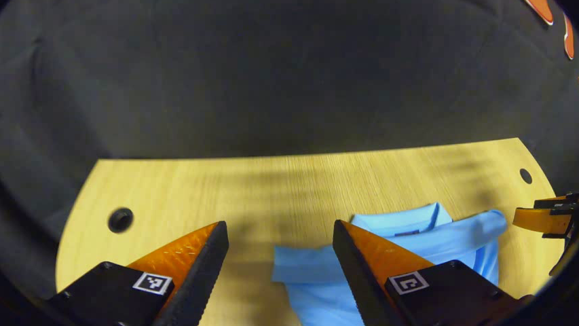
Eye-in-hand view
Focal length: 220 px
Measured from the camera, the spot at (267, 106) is 27 centimeters away.
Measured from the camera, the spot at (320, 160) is 39 centimeters away.
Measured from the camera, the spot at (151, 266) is 8 centimeters away.
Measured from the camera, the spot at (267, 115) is 28 centimeters away.
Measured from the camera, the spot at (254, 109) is 27 centimeters away.
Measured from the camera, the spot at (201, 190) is 34 centimeters away.
